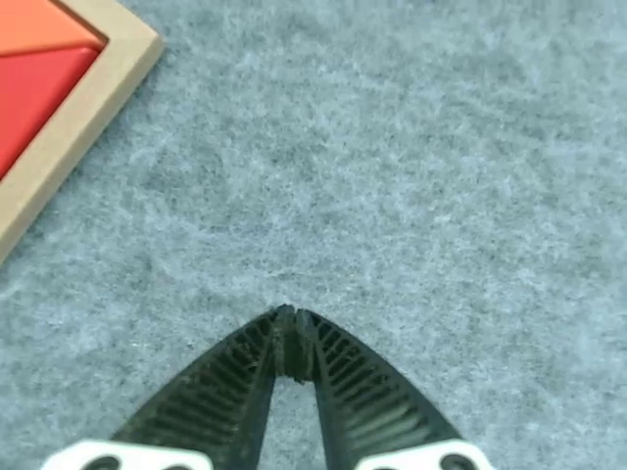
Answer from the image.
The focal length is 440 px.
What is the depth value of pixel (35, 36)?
Approximately 12.5 cm
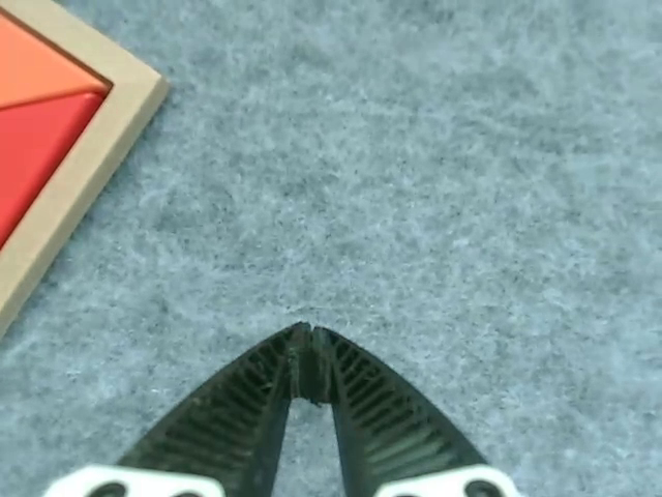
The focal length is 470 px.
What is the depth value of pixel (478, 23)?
Approximately 14.4 cm
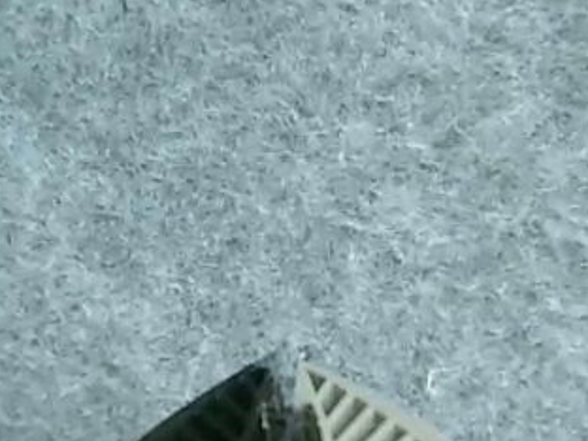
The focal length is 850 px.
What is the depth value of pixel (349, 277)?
Approximately 14.9 cm
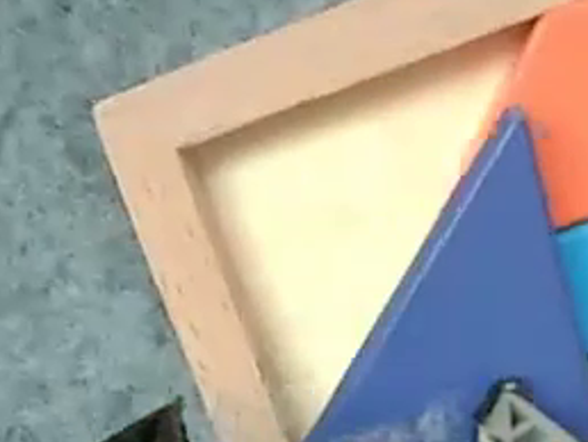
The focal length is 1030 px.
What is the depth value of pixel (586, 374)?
Approximately 12.7 cm
